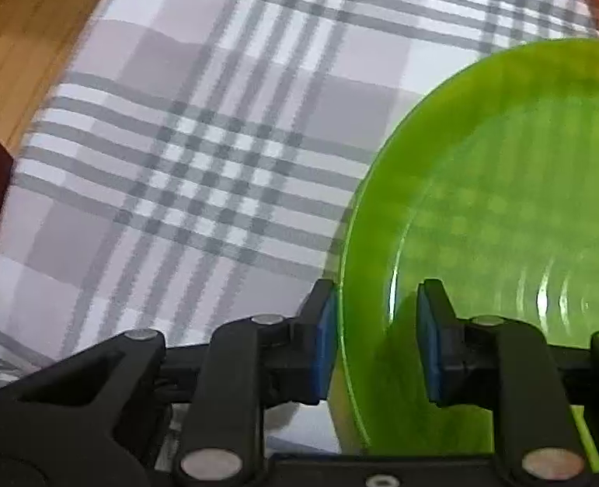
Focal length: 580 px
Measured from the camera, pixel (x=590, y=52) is 18.6 centimeters away.
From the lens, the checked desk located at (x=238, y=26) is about 21.4 centimeters away.
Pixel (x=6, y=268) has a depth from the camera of 19.2 centimeters.
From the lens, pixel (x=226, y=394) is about 8.3 centimeters away.
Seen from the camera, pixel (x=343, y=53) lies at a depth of 21.0 centimeters.
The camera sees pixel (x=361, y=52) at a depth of 21.0 centimeters.
